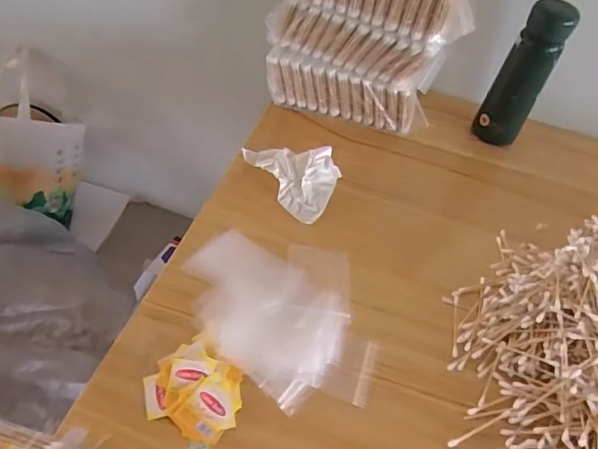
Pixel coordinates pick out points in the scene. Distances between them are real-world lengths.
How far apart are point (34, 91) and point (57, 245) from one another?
1.398ft

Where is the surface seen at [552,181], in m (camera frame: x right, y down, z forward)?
(0.373, -0.064, 0.744)

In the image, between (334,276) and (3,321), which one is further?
(3,321)

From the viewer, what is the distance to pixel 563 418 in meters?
0.488

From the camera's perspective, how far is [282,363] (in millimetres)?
494

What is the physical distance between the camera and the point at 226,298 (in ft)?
1.748

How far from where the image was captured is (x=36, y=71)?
130.5 cm

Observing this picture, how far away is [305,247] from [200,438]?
24.2cm

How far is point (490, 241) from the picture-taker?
647mm

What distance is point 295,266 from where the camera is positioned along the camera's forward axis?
22.54 inches

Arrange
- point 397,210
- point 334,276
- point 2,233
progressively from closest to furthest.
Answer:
point 334,276
point 397,210
point 2,233

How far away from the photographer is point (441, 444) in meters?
0.468

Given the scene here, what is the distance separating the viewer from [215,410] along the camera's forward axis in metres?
0.465

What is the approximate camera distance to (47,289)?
3.836 feet

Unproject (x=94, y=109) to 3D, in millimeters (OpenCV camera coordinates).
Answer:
(-599, -335, 1477)

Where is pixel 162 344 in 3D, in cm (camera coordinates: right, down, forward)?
(-13.6, 12.0, 50.4)

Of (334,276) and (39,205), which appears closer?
(334,276)

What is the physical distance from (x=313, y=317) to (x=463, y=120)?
45.9 cm

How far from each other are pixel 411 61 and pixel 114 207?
117.3cm

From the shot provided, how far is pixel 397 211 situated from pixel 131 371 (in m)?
0.377

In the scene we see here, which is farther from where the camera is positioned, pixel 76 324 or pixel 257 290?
pixel 76 324

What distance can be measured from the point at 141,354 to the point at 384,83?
483 mm

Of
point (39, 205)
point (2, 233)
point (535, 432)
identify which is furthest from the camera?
point (39, 205)
